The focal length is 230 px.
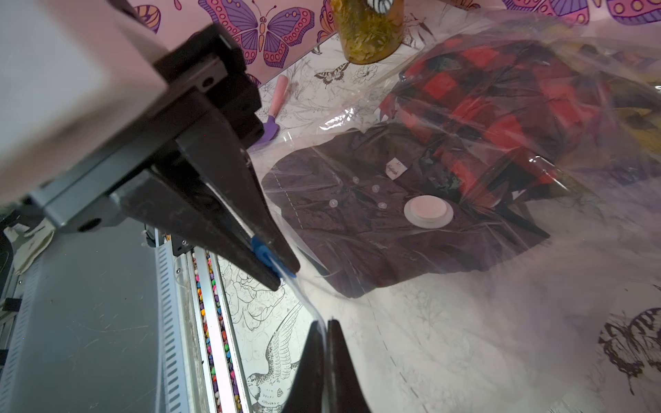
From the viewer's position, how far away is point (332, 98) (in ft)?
1.764

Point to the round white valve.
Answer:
[427, 211]

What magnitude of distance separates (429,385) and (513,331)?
0.361 feet

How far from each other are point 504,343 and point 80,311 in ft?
2.529

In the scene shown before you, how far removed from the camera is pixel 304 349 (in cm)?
7.8

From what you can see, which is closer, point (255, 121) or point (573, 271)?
point (255, 121)

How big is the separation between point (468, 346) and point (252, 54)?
2.524ft

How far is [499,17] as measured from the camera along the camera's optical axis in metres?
0.467

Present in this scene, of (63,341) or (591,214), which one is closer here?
(591,214)

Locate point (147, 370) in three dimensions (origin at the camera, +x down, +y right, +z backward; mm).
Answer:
(260, -295, -386)

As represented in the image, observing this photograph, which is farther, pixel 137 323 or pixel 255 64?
pixel 255 64

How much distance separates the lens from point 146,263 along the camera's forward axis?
49.9 cm

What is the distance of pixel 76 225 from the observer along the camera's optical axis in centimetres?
9.2

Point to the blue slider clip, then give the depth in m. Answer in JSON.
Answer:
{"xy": [263, 254], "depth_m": 0.115}

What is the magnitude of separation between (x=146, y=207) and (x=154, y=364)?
0.441 meters

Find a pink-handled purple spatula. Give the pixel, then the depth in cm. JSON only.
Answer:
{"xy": [275, 110], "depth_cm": 57.2}

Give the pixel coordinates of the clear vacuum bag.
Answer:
[464,304]

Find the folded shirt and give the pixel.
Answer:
(357, 221)

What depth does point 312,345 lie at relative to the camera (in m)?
0.079

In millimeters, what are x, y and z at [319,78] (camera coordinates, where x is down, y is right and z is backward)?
(-297, -13, -588)

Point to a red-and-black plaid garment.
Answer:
(501, 100)

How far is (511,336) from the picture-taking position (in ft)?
0.852

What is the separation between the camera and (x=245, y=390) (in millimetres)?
325
